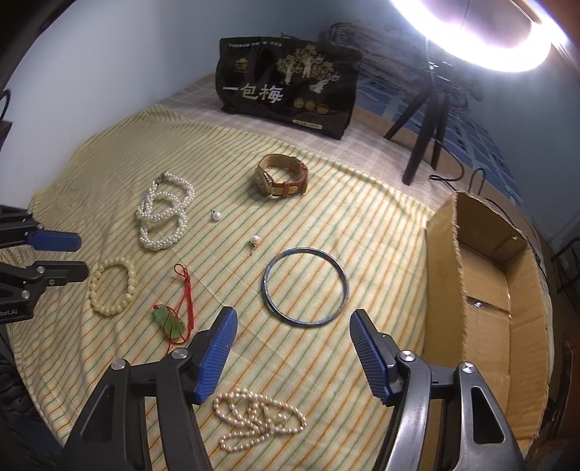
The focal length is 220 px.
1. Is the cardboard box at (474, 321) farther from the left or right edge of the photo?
left
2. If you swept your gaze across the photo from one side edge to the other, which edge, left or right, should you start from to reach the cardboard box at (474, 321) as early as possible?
right
